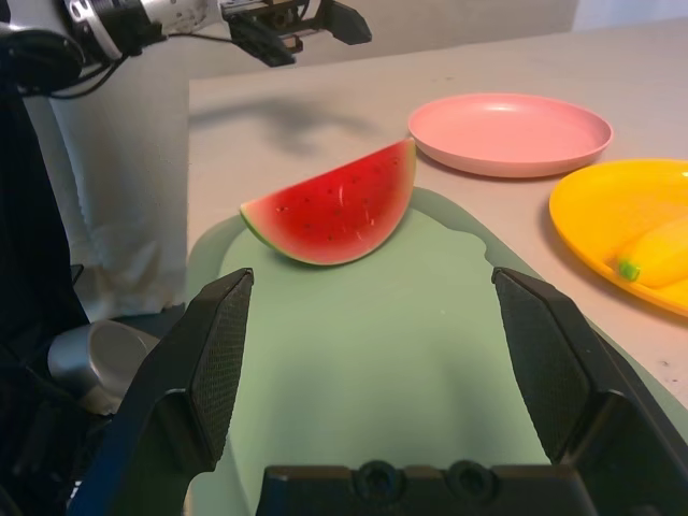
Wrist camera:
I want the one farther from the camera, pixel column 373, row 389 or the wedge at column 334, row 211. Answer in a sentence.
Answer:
Comparing the wedge at column 334, row 211 and pixel column 373, row 389, the more distant object is the wedge at column 334, row 211.
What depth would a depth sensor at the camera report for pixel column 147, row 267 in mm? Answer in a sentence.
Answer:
The distance from the camera to pixel column 147, row 267 is 1112 mm.
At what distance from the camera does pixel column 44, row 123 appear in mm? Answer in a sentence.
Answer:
The camera is separated from pixel column 44, row 123 by 875 mm.
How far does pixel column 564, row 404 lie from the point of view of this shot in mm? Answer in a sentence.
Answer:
From the viewpoint of this photo, pixel column 564, row 404 is 85 mm away.
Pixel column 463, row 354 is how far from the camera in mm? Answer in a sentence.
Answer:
From the lens, pixel column 463, row 354 is about 214 mm away.
